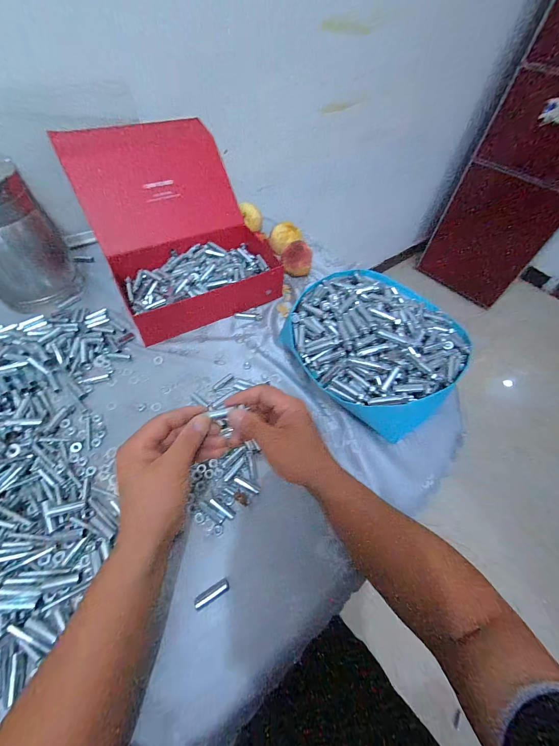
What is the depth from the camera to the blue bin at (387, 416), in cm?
48.3
